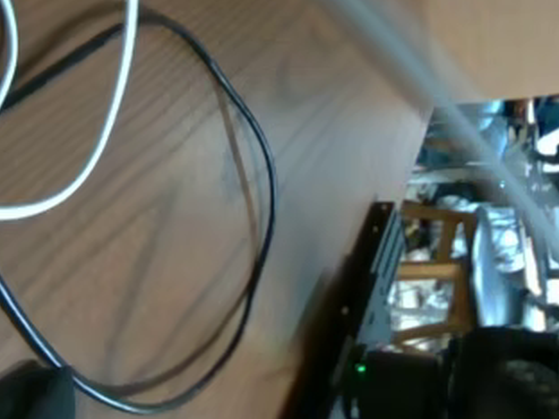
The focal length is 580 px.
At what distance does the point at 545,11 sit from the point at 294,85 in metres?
0.51

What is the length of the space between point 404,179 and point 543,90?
296 mm

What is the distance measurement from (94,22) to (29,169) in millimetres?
71

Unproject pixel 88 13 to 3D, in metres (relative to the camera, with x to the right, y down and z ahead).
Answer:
(-0.079, -0.081, 0.237)

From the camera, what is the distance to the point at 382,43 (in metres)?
0.62

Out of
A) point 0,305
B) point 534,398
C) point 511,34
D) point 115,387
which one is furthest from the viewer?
point 511,34

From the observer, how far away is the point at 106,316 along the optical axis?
249 millimetres

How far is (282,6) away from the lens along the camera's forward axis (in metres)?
0.40

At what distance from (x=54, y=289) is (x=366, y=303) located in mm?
309

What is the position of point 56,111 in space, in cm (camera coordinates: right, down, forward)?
(-8.6, -3.8, 22.3)

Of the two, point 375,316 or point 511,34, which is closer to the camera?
point 375,316

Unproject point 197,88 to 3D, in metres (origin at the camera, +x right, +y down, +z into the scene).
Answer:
(-0.044, -0.065, 0.310)

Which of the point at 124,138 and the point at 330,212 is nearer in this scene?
the point at 124,138

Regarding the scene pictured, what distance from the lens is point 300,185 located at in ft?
1.41

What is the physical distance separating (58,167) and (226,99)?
0.13 m

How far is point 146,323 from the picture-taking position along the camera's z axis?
0.895ft

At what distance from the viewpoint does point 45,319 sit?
0.22 metres

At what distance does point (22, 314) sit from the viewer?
206 mm

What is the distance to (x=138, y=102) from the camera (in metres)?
0.27

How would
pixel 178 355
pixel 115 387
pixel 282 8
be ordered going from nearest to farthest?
pixel 115 387 < pixel 178 355 < pixel 282 8

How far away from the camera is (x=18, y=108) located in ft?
0.68

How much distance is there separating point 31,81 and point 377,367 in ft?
1.01

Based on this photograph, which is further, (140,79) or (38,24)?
(140,79)
